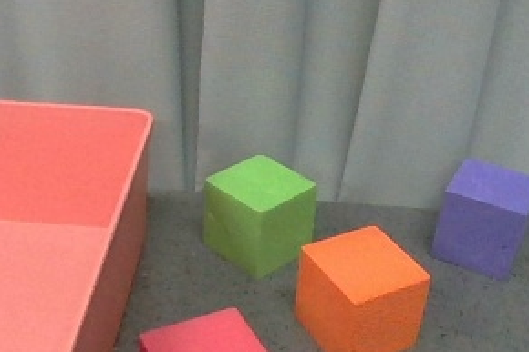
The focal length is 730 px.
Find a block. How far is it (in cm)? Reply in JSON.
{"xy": [360, 301], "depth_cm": 43.4}
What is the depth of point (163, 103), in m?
0.599
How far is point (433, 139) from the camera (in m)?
0.596
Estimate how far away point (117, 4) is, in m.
0.552
